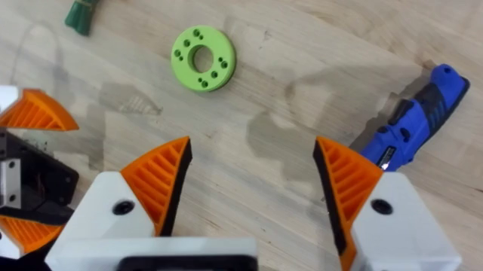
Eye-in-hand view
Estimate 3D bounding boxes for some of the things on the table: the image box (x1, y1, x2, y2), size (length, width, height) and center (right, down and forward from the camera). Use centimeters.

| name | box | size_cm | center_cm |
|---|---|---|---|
| blue utility knife | [361, 64, 470, 171] | [13.6, 5.0, 4.2] | [20.8, -2.0, 33.4] |
| green plastic ring | [171, 26, 236, 92] | [8.8, 8.6, 2.2] | [-5.1, -10.6, 38.5] |

